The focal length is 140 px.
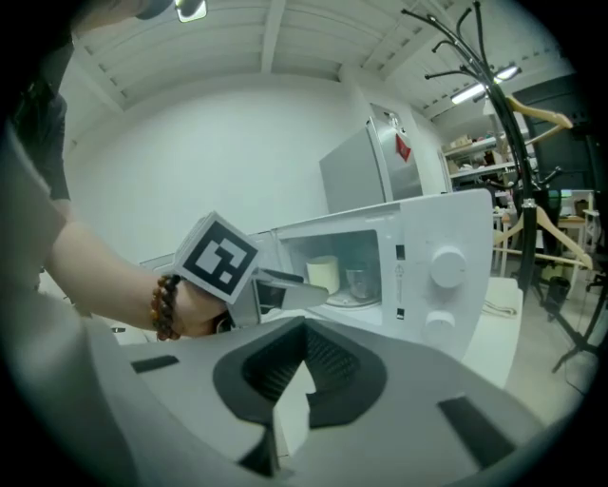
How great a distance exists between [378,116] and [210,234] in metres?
1.779

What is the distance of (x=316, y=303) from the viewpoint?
186mm

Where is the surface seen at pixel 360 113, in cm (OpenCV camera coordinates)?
(59.0, -131.0, 112.5)

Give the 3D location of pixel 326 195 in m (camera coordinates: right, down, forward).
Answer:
(0.182, -0.359, 1.090)

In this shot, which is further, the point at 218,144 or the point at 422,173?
the point at 422,173

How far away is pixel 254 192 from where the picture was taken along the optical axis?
0.964 m

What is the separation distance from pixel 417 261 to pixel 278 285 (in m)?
0.160

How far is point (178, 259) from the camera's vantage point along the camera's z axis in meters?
0.103

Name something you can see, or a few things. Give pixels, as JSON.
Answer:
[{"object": "beaded bracelet", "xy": [164, 306]}]

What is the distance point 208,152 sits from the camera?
33.02 inches

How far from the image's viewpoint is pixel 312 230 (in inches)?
11.58

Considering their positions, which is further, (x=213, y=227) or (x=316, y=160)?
(x=316, y=160)

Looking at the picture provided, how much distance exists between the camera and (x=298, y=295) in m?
0.172

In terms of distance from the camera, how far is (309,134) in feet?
3.499

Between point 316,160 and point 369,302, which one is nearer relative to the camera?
point 369,302

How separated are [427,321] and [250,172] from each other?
1.143m

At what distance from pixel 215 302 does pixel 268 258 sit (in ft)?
0.878

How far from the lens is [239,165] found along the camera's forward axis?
36.16 inches
